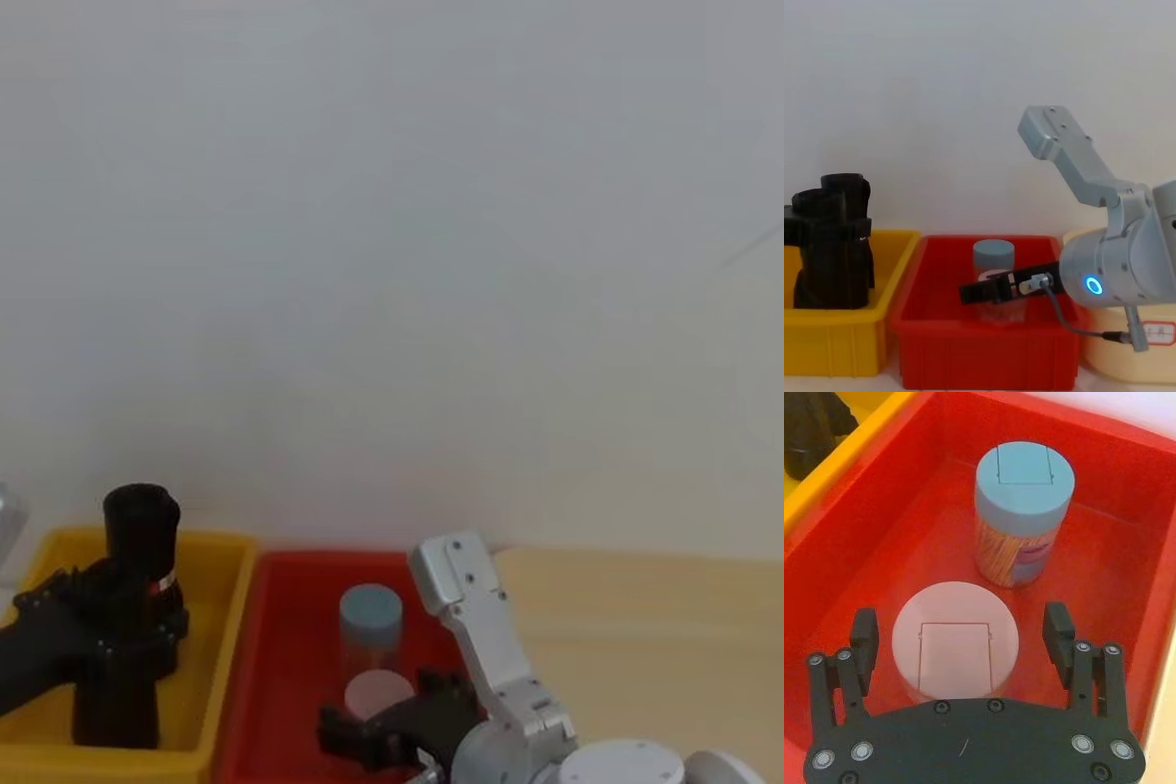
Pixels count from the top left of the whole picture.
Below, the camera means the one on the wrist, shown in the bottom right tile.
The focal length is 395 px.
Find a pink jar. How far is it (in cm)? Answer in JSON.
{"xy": [953, 654], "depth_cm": 15.3}
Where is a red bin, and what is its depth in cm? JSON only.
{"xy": [1123, 495], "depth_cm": 26.1}
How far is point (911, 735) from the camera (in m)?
0.103
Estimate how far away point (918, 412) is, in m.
0.253
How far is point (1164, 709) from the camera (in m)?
0.214
